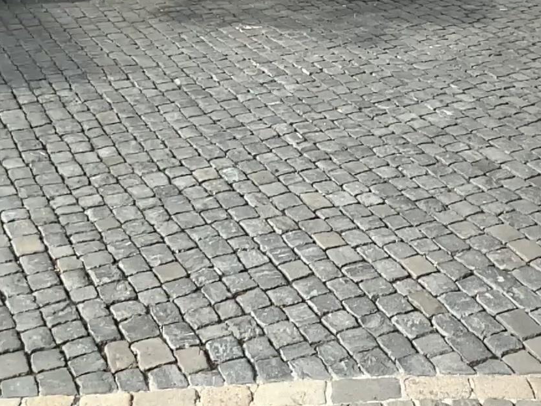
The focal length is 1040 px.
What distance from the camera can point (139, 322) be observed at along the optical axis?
415 centimetres

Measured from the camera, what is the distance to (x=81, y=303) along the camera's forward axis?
4275mm

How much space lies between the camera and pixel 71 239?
4737mm

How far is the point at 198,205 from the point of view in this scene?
501cm

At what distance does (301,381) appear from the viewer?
12.4 ft

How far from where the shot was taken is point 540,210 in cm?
492

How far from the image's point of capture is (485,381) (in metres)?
3.76

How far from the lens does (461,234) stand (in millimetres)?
4739
